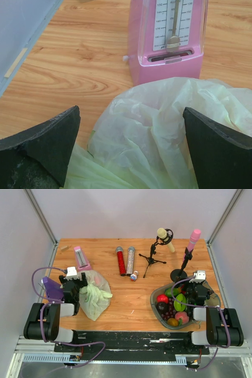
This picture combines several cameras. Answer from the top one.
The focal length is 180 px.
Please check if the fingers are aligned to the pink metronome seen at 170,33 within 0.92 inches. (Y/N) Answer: N
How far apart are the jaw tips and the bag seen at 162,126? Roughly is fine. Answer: About 1 inch straight-line.
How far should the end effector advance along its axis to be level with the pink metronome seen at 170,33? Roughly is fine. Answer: About 4 inches.
